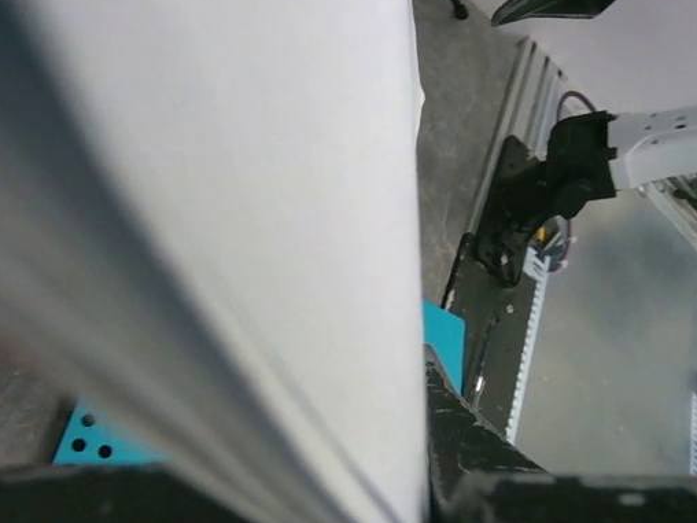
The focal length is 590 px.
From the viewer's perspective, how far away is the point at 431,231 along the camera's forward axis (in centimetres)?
60.8

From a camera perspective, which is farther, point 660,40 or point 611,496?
point 660,40

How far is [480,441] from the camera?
82 millimetres

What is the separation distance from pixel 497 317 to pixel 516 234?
4.23 inches

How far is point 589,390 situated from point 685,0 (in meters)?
0.511

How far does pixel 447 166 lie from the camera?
65.6 cm

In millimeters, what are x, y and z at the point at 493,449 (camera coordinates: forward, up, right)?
(79, -26, 20)

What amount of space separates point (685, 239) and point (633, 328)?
29.0cm

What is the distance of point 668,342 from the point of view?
82.0 centimetres

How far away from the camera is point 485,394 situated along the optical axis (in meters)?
0.576

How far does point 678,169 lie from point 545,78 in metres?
0.355

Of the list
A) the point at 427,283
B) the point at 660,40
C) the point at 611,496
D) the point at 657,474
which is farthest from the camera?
the point at 660,40

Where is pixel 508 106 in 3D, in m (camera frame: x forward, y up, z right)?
(0.760, 0.202, 0.209)

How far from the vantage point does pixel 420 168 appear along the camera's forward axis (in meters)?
0.629

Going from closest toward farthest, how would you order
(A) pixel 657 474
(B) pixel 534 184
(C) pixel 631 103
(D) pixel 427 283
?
(D) pixel 427 283 < (B) pixel 534 184 < (A) pixel 657 474 < (C) pixel 631 103

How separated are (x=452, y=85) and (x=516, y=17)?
16.15 inches

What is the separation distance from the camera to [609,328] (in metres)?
0.742

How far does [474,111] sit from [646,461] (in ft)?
1.597

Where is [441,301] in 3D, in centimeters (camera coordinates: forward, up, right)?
(58.8, -4.0, 9.3)

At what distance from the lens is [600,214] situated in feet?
2.676

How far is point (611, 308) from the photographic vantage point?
2.490 feet

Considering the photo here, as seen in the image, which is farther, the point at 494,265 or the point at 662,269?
the point at 662,269

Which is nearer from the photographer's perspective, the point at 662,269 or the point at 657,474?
the point at 657,474
